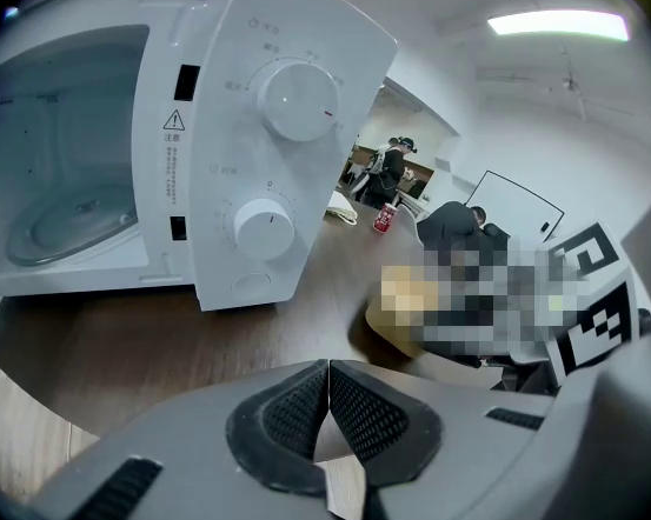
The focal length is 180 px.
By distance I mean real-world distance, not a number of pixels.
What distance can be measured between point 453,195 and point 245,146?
3452 mm

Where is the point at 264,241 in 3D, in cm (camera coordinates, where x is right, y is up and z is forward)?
(-3.8, 1.2, 10.7)

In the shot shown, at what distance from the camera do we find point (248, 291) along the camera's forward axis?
0.505 ft

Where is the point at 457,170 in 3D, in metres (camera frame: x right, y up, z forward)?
(2.188, 1.546, 2.432)

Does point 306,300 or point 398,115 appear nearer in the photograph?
point 306,300

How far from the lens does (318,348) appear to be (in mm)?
175

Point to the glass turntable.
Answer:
(60,227)

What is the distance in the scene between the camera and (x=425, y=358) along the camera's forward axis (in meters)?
0.210

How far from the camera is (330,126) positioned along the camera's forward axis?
0.259 ft

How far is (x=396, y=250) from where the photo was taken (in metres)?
0.489

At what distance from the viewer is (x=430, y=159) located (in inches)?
114.53

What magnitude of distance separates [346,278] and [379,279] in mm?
77

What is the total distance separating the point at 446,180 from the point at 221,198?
3.657 meters

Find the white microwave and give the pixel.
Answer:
[67,173]

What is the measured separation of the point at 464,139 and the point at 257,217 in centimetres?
382.5

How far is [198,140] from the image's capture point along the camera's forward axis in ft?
0.228

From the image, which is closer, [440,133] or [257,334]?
[257,334]

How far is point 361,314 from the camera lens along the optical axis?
23.7cm

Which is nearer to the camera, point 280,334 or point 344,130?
point 344,130
